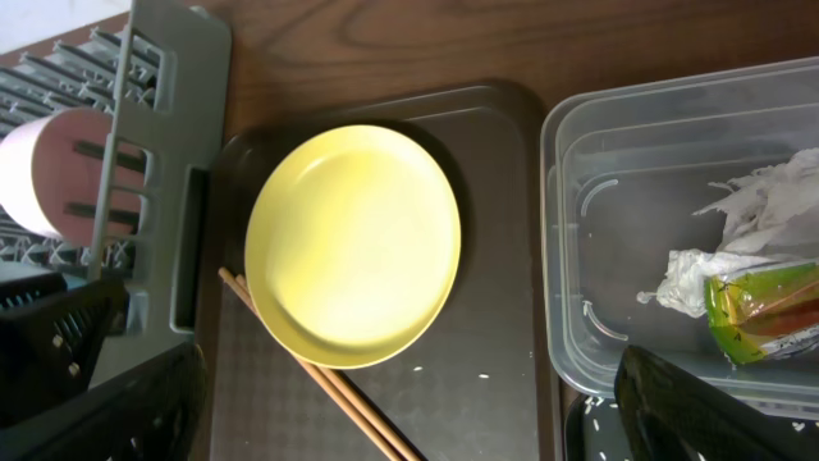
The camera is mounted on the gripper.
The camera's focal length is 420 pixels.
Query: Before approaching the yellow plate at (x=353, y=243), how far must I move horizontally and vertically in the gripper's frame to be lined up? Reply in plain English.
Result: Go 0.043 metres to the left and 0.077 metres down.
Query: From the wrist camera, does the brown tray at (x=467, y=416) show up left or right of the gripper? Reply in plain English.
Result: Confirmed: right.
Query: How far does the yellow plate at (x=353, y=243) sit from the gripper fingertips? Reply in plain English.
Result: 0.241 metres.
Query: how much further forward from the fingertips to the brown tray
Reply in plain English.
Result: 0.130 metres.
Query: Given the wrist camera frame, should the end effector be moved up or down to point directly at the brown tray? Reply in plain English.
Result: Go down to aim at the brown tray.
